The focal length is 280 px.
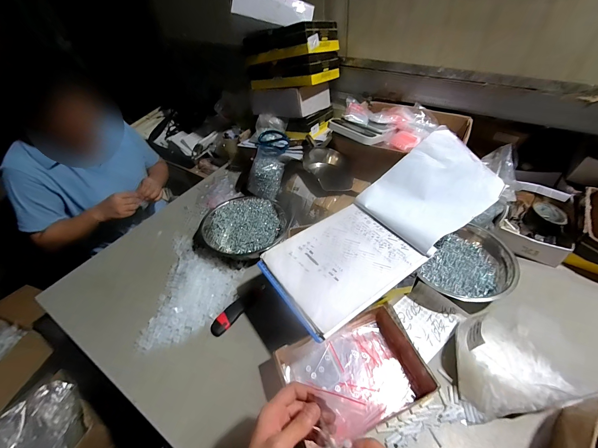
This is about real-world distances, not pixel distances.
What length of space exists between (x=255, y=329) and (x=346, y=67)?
0.838m

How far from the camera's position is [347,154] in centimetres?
76.0

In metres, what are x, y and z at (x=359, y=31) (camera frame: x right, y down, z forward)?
(0.178, -0.569, 0.804)

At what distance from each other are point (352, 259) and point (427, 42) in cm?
61.0

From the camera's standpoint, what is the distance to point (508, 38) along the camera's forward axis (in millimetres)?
640

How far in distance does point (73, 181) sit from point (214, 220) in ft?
1.582

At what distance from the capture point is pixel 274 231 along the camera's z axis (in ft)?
2.679

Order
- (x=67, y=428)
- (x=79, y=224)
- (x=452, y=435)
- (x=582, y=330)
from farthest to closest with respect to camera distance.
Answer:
1. (x=79, y=224)
2. (x=67, y=428)
3. (x=582, y=330)
4. (x=452, y=435)

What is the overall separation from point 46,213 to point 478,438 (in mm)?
1185

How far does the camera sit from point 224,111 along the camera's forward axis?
1202 millimetres

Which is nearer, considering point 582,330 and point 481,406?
point 481,406

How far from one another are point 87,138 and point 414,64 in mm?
998

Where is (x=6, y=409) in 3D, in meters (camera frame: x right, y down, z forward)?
(-0.742, 0.471, 0.715)

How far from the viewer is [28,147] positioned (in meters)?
0.763

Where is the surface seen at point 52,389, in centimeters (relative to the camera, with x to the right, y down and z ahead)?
(-66.6, 44.7, 75.7)

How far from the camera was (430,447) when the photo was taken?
0.469 m

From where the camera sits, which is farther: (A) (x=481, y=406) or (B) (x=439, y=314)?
(B) (x=439, y=314)

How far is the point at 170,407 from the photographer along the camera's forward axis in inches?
21.21

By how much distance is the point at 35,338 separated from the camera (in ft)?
2.790

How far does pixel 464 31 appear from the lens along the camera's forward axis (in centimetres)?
67.7

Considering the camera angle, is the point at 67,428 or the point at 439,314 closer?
the point at 439,314

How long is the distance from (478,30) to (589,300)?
688mm

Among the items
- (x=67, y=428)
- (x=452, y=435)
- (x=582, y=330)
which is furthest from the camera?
(x=67, y=428)
